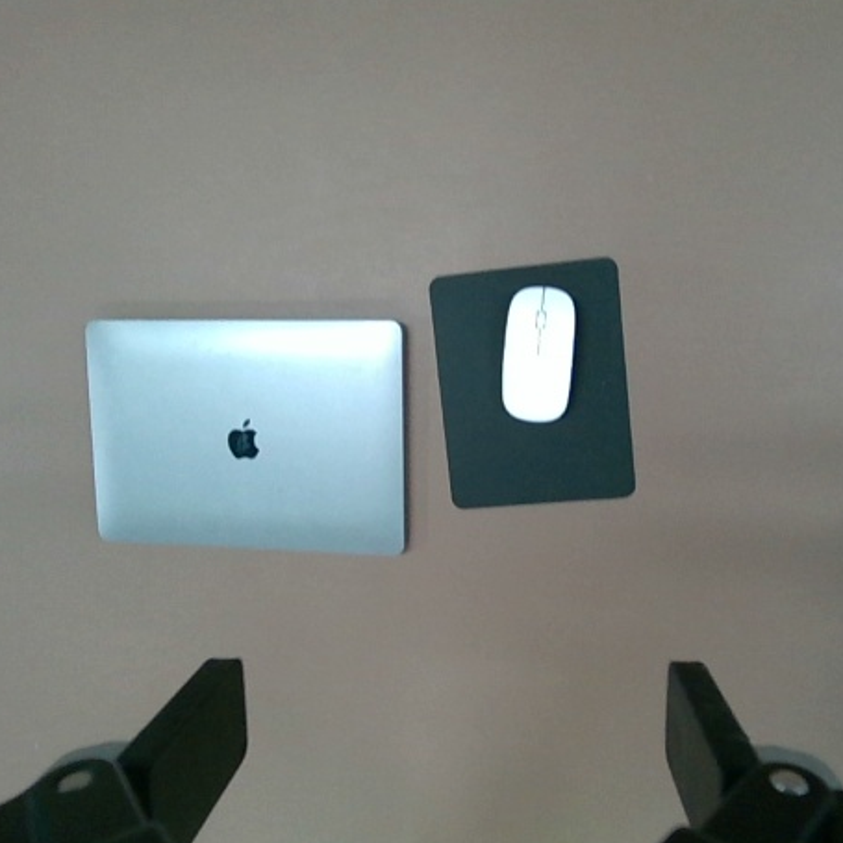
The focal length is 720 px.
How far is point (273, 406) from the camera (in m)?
0.649
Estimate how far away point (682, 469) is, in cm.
62.3
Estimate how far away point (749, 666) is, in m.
0.636
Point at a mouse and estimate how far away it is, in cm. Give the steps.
Position in the image: (541, 315)
Edge pixels: (533, 422), (544, 285)
Size in the image = sqrt((544 - 533)^2 + (422 - 285)^2) = 137 px
Real size: about 11.6 cm
Distance = focal length * real size / size in the image = 720 * 11.6 / 137 = 61.0 cm
